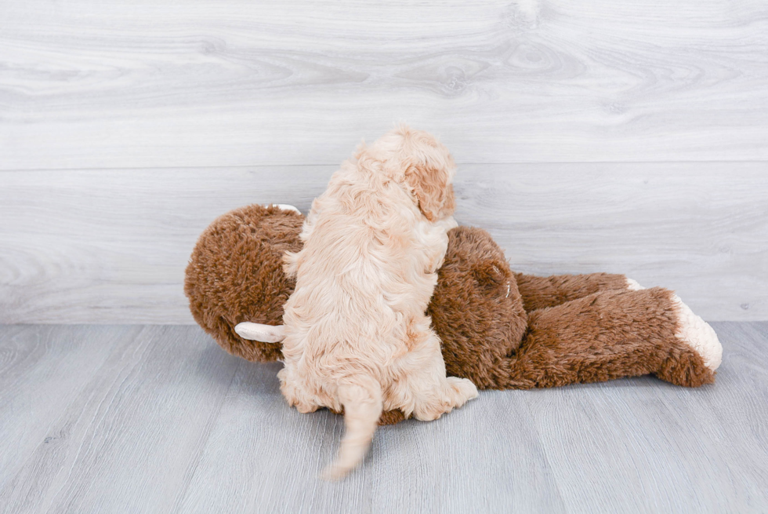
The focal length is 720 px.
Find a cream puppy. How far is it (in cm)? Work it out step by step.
Location: (372, 291)
Opposite edges: (346, 472), (396, 129)
Apparent size = sqrt((396 - 346)**2 + (472 - 129)**2) = 347 px
True size ~ 31.0 cm
Depth = focal length * true size / apparent size = 720 * 31.0 / 347 = 64.3 cm
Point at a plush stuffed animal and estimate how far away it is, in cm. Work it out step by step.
Location: (462, 311)
Opposite edges: (188, 271), (721, 350)
Apparent size = sqrt((721 - 188)**2 + (350 - 271)**2) = 539 px
True size ~ 53.2 cm
Depth = focal length * true size / apparent size = 720 * 53.2 / 539 = 71.1 cm
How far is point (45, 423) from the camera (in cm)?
69.6
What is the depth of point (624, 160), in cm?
79.0
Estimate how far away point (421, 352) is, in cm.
64.6
